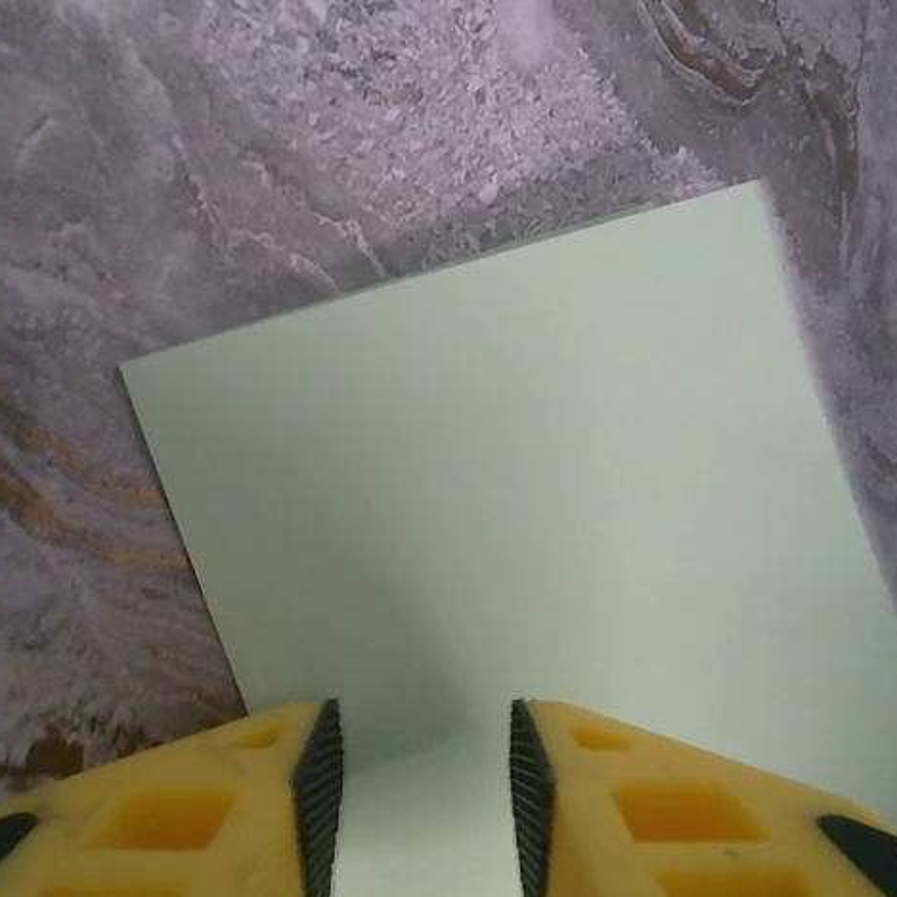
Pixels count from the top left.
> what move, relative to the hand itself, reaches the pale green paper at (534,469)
Your fingertips get to the pale green paper at (534,469) if you move the hand 1.6 cm right, 2.2 cm up and 3.2 cm forward.
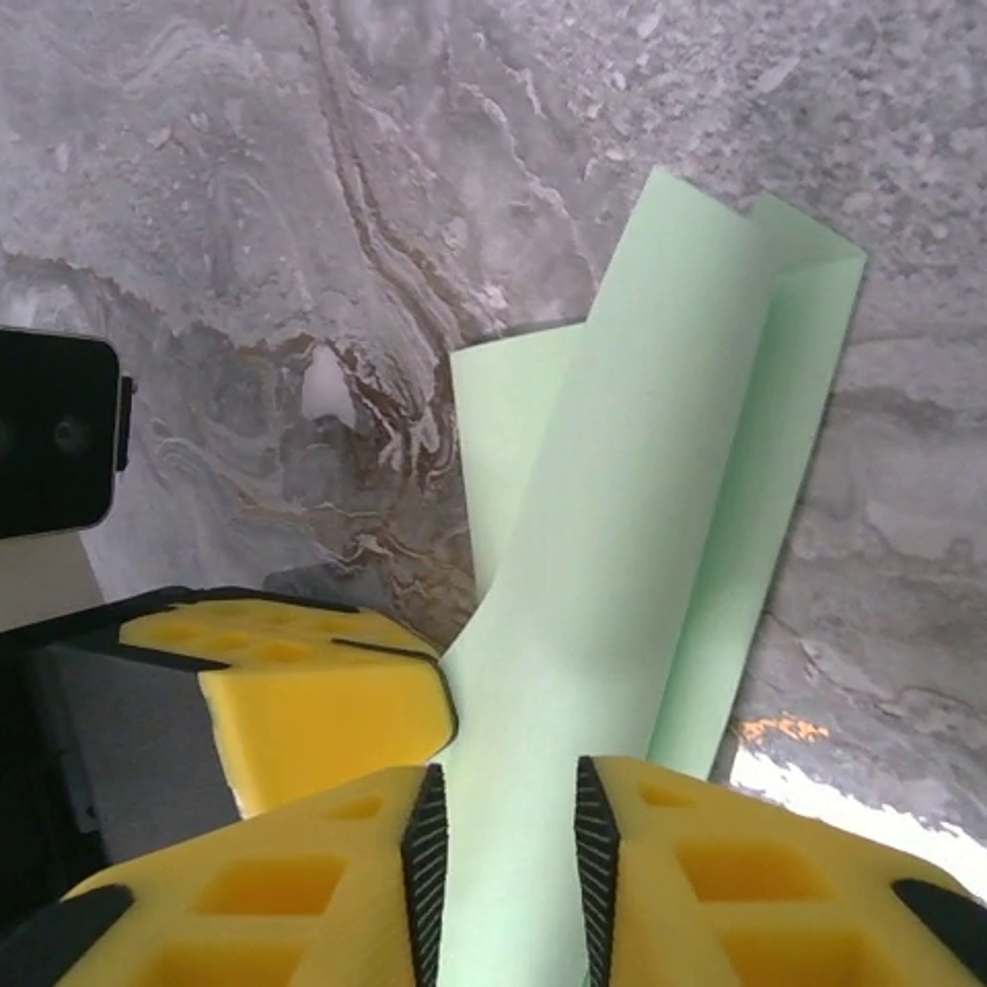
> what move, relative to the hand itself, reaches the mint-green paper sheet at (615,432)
Your fingertips get to the mint-green paper sheet at (615,432) if you move the hand 1.6 cm right, 2.9 cm up and 4.4 cm forward.
